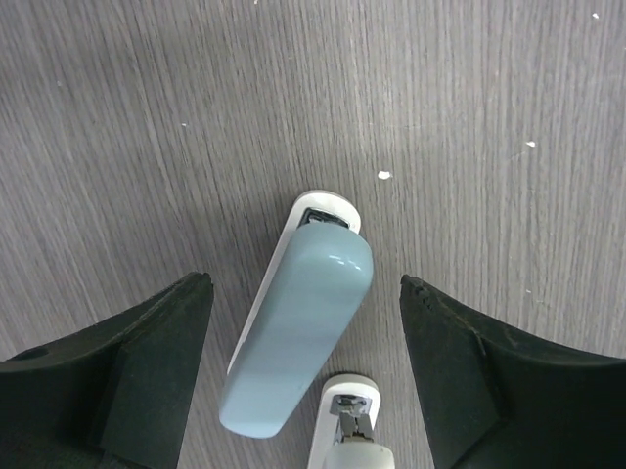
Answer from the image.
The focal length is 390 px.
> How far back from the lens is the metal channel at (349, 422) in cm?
17.3
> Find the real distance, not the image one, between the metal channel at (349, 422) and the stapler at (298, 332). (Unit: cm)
7.3
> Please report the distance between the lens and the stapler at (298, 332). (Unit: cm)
12.7
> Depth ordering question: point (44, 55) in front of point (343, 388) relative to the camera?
yep
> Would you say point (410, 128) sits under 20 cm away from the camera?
yep
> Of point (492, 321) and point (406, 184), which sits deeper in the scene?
point (406, 184)
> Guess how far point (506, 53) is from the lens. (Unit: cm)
14.6
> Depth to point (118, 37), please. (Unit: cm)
14.2
